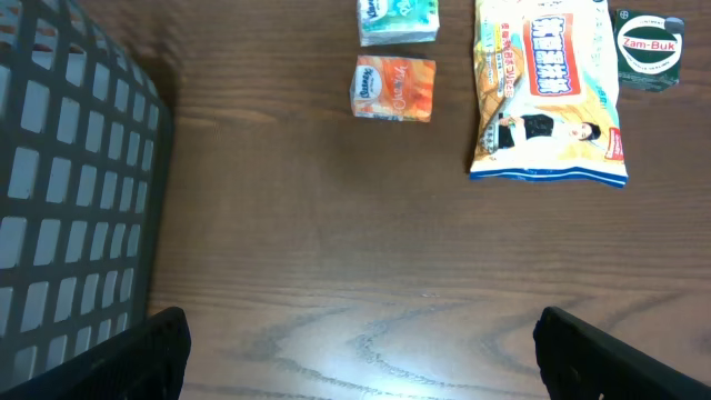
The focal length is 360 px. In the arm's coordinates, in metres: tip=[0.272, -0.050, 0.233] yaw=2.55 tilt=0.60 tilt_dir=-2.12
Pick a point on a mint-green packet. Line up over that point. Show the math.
Mint-green packet: pixel (396, 21)
Going straight down, the gripper lands at: (364, 274)
Gap right in the picture ≈ 0.028 m
Gap up in the picture ≈ 0.229 m
Picture right, in the arm's axes = (cos(yaw), sin(yaw)) = (cos(2.55), sin(2.55)) = (-0.830, 0.558)
Picture up, in the arm's axes = (-sin(yaw), cos(yaw)) = (-0.558, -0.830)
Move = gap right · picture right + gap up · picture up = 0.028 · (-0.830, 0.558) + 0.229 · (-0.558, -0.830) = (-0.151, -0.174) m
Goal = tip + move = (0.272, -0.050) + (-0.151, -0.174) = (0.121, -0.224) m
Length of the move = √((-0.151)² + (-0.174)²) = 0.230 m
Lined up before moving (within 0.02 m)? 0.230 ≥ 0.02, so no
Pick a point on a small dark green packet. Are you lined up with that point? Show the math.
Small dark green packet: pixel (648, 32)
Going straight down, the gripper lands at: (364, 274)
Gap right in the picture ≈ 0.255 m
Gap up in the picture ≈ 0.217 m
Picture right, in the arm's axes = (cos(yaw), sin(yaw)) = (cos(2.55), sin(2.55)) = (-0.830, 0.558)
Picture up, in the arm's axes = (-sin(yaw), cos(yaw)) = (-0.558, -0.830)
Move = gap right · picture right + gap up · picture up = 0.255 · (-0.830, 0.558) + 0.217 · (-0.558, -0.830) = (-0.333, -0.038) m
Goal = tip + move = (0.272, -0.050) + (-0.333, -0.038) = (-0.061, -0.088) m
Length of the move = √((-0.333)² + (-0.038)²) = 0.335 m
Lined up (within 0.02 m)? 0.335 ≥ 0.02, so no
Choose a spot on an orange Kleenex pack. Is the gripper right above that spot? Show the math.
Orange Kleenex pack: pixel (393, 79)
Going straight down, the gripper lands at: (364, 274)
Gap right in the picture ≈ 0.025 m
Gap up in the picture ≈ 0.174 m
Picture right, in the arm's axes = (cos(yaw), sin(yaw)) = (cos(2.55), sin(2.55)) = (-0.830, 0.558)
Picture up, in the arm's axes = (-sin(yaw), cos(yaw)) = (-0.558, -0.830)
Move = gap right · picture right + gap up · picture up = 0.025 · (-0.830, 0.558) + 0.174 · (-0.558, -0.830) = (-0.118, -0.130) m
Goal = tip + move = (0.272, -0.050) + (-0.118, -0.130) = (0.154, -0.180) m
Length of the move = √((-0.118)² + (-0.130)²) = 0.176 m
Lined up (within 0.02 m)? 0.176 ≥ 0.02, so no
